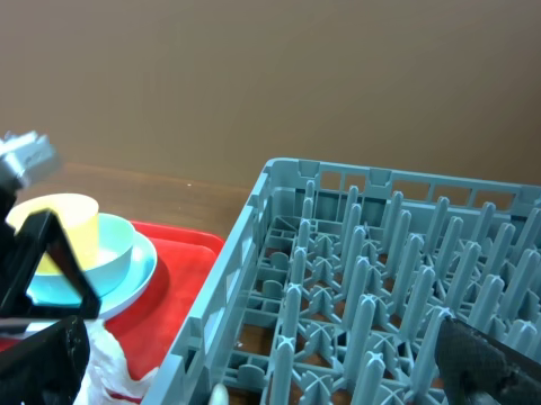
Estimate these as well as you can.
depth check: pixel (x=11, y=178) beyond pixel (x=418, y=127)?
no
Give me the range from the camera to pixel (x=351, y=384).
Close to 28.6 cm.
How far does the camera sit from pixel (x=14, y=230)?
It's roughly 19.1 cm from the lens.
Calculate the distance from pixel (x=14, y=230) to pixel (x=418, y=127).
My estimate is 53.5 cm.
